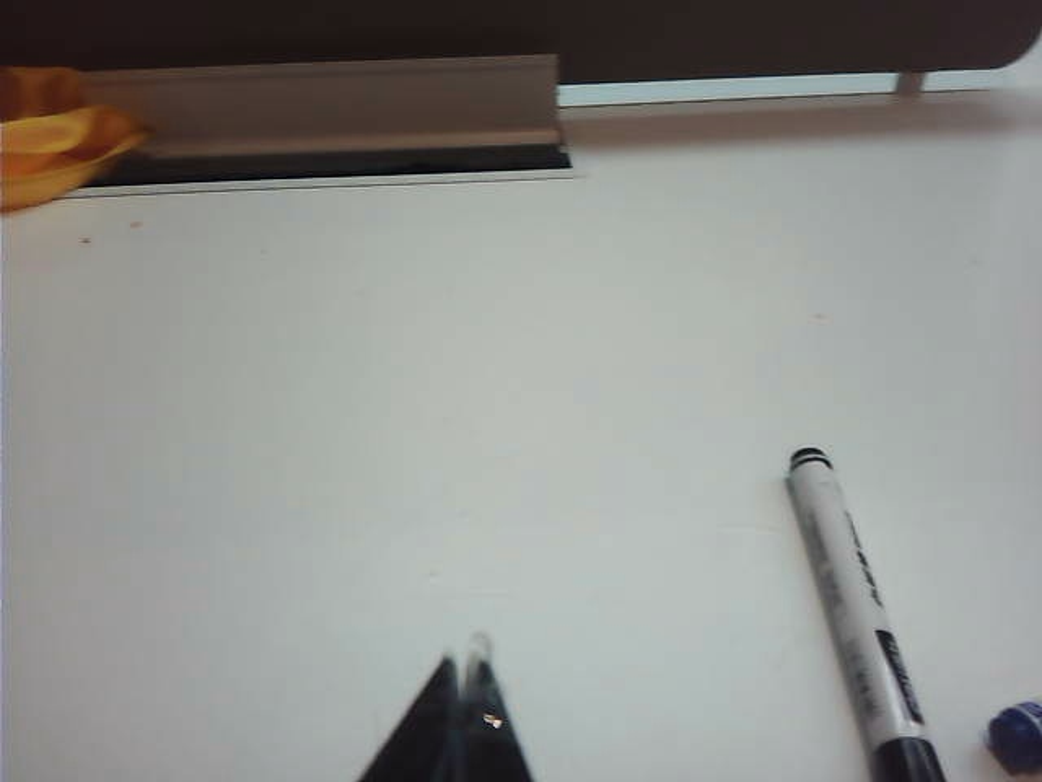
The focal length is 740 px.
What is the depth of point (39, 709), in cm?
21.8
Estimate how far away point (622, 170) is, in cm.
54.0
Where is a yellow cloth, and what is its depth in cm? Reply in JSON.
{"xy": [59, 142], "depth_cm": 52.6}
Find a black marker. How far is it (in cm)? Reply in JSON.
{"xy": [866, 644], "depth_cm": 21.3}
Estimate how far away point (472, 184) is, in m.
0.524
